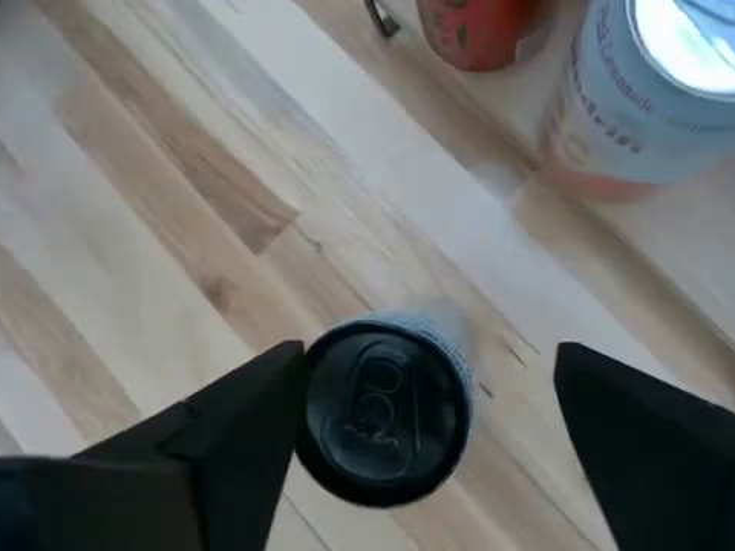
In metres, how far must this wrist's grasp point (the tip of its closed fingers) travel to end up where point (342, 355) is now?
0.04

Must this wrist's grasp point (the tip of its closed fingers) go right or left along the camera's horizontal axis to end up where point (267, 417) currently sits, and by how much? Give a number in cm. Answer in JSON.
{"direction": "left", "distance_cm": 3.1}

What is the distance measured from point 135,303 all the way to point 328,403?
0.812ft

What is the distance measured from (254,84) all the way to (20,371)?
10.29 inches

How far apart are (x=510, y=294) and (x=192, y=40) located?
26.6 cm

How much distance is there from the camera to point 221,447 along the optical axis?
2.58 inches

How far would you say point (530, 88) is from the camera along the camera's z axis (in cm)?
23.8

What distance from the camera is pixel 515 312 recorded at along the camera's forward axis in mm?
282

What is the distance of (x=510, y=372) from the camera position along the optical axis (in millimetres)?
282

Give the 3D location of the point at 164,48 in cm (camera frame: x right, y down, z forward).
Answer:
(-13.7, -15.4, 34.1)

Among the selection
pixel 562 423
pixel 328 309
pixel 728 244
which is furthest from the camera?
pixel 328 309

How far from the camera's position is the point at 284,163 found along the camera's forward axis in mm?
318

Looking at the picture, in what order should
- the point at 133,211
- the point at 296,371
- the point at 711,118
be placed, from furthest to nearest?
the point at 133,211, the point at 711,118, the point at 296,371

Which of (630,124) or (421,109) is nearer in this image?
(630,124)

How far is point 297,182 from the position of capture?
31.5cm

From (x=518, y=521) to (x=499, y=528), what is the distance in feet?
0.04

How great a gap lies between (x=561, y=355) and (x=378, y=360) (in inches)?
2.06

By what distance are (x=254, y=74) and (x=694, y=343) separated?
0.31 meters

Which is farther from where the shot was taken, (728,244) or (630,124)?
(728,244)

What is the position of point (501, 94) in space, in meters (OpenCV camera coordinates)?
(0.066, -0.089, 0.242)

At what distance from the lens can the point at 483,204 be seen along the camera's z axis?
0.29m

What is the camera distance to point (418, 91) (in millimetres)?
298

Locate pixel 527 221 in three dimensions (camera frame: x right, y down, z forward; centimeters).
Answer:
(9.2, -3.1, 28.1)

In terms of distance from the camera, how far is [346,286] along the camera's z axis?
0.31 metres

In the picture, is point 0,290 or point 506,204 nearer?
point 506,204

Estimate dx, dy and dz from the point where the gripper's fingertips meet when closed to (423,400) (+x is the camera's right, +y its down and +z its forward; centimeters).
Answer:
(0.1, 1.5, 2.7)

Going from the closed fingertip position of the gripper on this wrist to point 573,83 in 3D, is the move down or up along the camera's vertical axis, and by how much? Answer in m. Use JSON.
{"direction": "up", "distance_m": 0.078}
